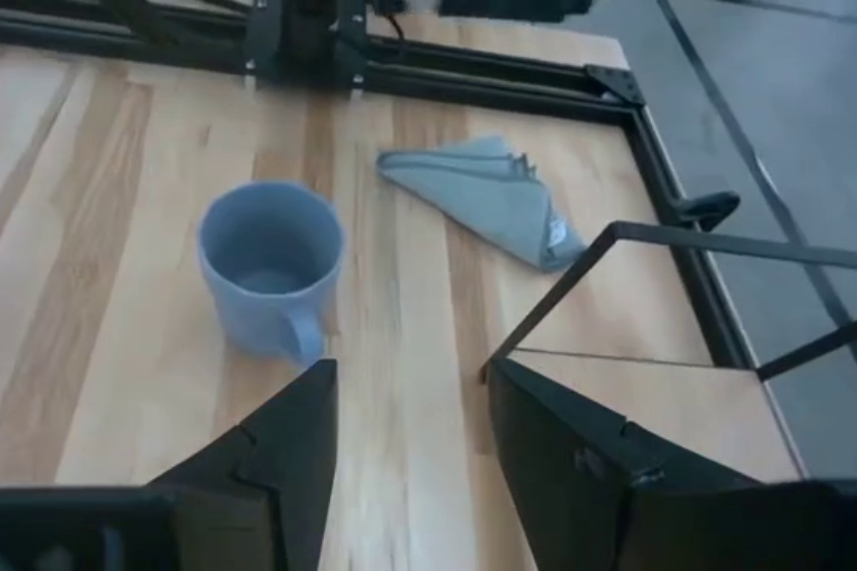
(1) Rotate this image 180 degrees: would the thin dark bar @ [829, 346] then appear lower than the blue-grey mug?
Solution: no
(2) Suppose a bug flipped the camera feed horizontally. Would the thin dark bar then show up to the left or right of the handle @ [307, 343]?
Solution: left
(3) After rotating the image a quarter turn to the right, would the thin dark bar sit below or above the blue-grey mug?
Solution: below
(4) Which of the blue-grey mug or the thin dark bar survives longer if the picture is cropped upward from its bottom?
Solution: the blue-grey mug
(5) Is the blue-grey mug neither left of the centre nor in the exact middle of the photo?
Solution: no
